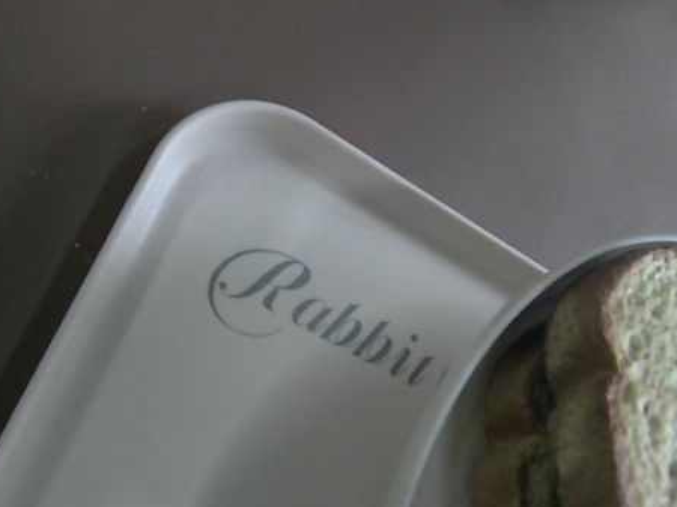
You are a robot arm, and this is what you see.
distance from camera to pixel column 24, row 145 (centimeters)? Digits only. 17.7
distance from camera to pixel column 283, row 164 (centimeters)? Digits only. 20.9
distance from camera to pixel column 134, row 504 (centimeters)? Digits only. 16.7
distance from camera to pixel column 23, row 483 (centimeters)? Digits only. 15.5
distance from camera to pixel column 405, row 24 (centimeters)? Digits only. 24.8
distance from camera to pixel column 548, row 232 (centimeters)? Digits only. 25.8
